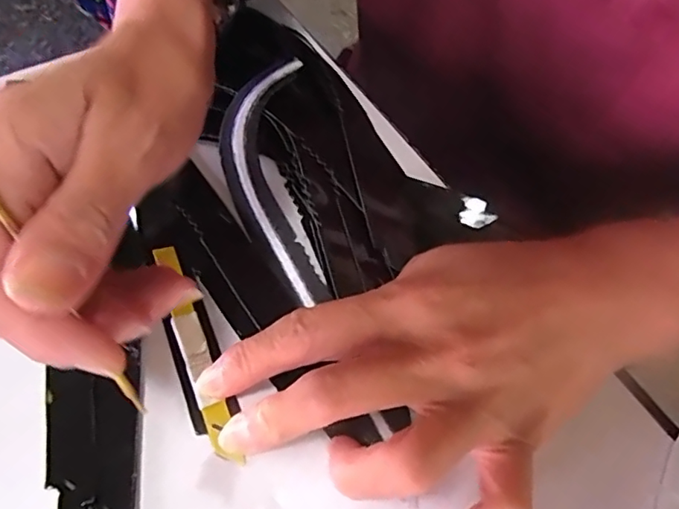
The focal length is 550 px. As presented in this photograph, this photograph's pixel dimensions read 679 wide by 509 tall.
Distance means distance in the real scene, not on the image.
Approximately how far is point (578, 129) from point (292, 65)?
150 millimetres

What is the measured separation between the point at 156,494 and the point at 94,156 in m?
0.116

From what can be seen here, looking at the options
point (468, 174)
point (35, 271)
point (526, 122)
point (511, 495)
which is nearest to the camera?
point (35, 271)

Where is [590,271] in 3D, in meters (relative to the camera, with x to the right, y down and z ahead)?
(0.089, 0.006, 0.193)

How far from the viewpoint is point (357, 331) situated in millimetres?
182

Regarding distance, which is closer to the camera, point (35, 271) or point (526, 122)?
point (35, 271)

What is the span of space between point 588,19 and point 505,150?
0.086 meters

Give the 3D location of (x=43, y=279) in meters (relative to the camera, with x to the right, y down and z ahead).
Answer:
(-0.072, 0.006, 0.132)

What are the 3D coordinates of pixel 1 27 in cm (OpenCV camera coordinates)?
(-19.8, -13.3, 32.0)

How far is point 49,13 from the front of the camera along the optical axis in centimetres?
32.7

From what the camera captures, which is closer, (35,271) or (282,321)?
(35,271)

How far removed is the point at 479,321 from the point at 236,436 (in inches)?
3.69

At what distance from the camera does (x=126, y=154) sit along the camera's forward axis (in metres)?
0.154

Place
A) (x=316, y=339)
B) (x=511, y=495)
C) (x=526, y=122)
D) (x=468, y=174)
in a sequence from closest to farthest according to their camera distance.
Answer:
(x=511, y=495) → (x=316, y=339) → (x=526, y=122) → (x=468, y=174)

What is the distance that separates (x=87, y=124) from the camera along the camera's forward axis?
15.2 cm

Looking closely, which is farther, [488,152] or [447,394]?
[488,152]

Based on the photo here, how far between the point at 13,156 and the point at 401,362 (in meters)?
0.124

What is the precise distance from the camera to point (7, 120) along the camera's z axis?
14.5cm

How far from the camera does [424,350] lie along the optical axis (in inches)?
6.83

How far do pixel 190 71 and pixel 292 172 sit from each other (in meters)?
0.084

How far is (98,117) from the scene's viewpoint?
153 millimetres

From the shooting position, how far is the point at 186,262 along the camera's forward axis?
0.231m

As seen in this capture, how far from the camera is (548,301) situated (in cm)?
18.5
